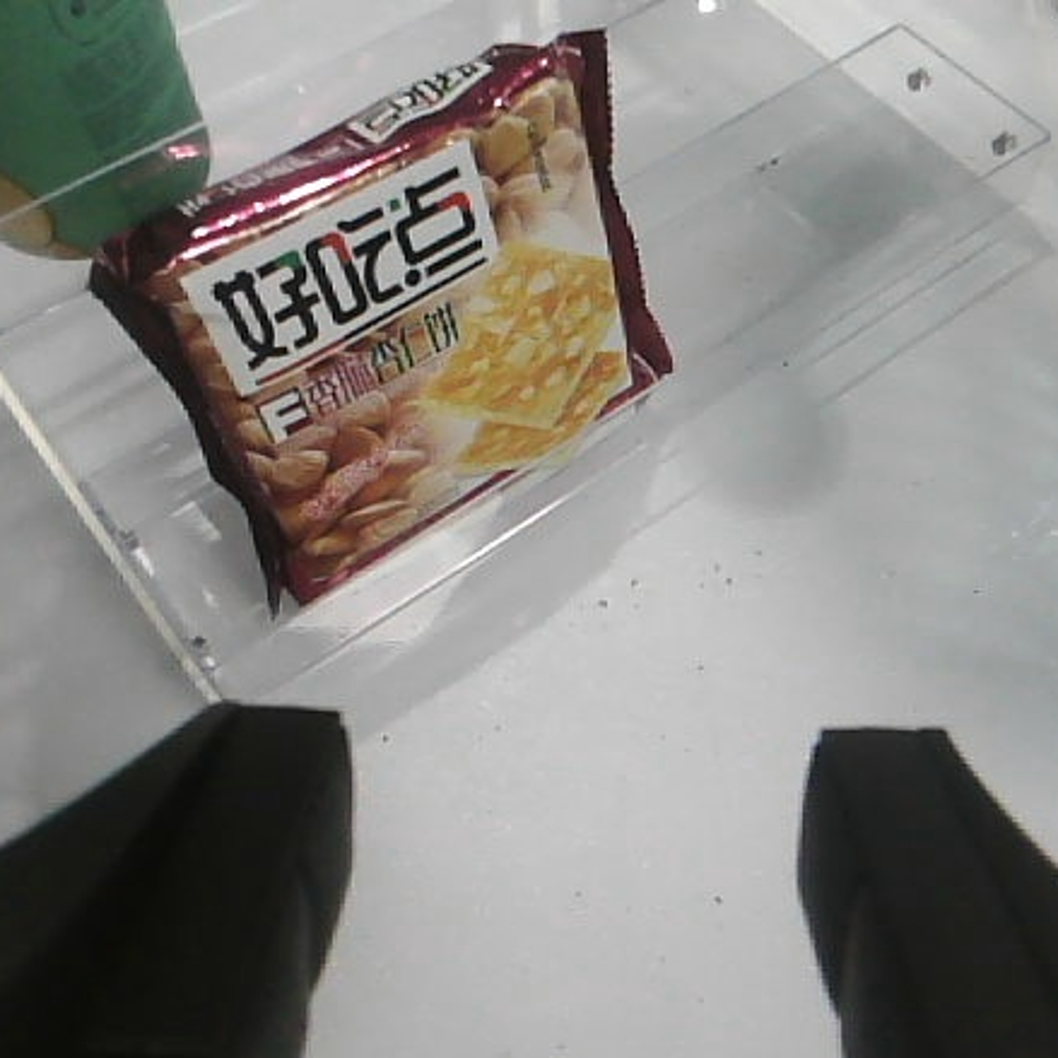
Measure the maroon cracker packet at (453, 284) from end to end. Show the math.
Physical size ~ 13.4 cm
Edges: (195, 429), (616, 194)
Apparent size = sqrt((616 - 195)**2 + (429 - 194)**2) = 482 px
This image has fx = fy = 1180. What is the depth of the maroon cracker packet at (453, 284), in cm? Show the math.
Depth = focal length * physical size / apparent size = 1180 * 13.4 / 482 = 32.8 cm
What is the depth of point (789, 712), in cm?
35.4
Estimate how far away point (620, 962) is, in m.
0.318
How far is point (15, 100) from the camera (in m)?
0.264
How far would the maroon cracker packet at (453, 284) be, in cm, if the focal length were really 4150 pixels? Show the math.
Depth = focal length * physical size / apparent size = 4150 * 13.4 / 482 = 115.4 cm
